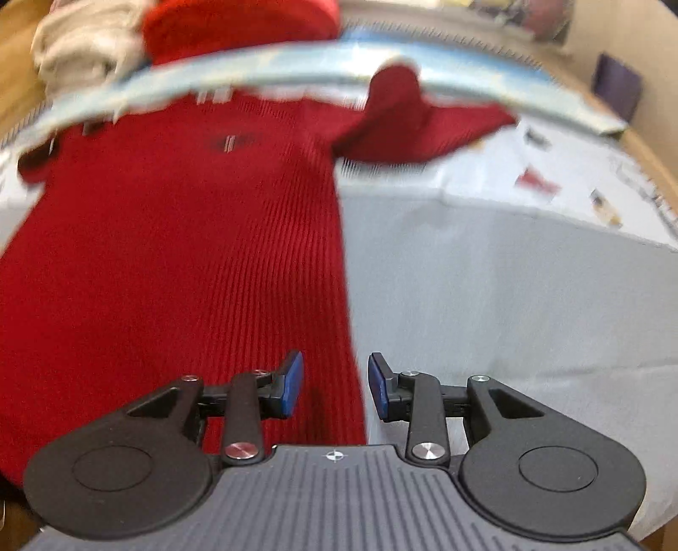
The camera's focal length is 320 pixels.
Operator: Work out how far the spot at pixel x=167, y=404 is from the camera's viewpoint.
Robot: 7.8 cm
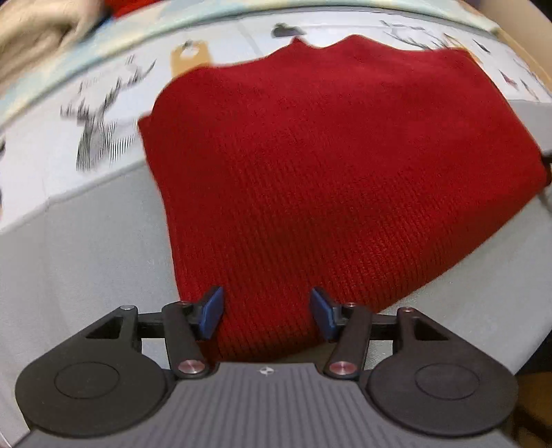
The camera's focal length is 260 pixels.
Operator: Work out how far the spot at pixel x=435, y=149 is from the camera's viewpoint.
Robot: 18.3 cm
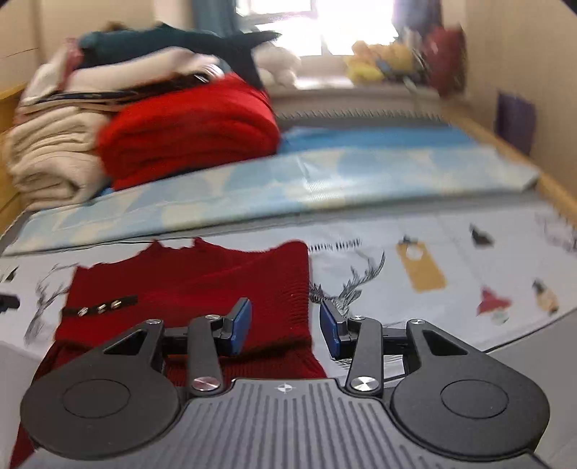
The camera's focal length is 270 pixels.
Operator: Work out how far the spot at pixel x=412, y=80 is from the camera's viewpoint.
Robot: 104.5 cm
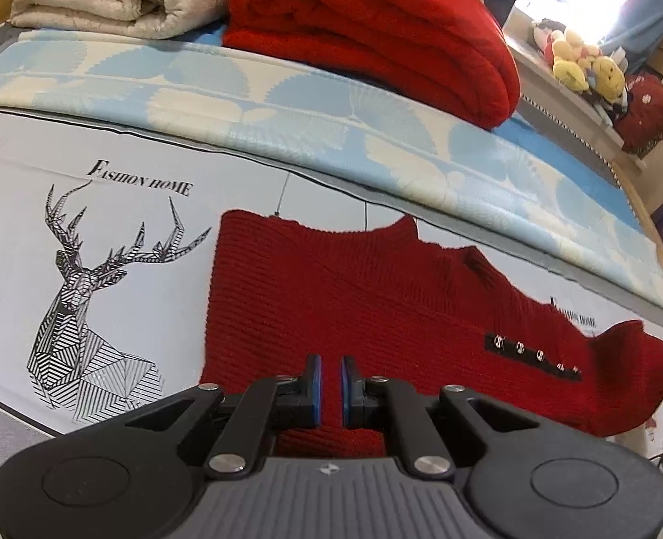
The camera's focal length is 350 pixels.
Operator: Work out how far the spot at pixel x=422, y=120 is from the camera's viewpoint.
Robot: 53.8 cm
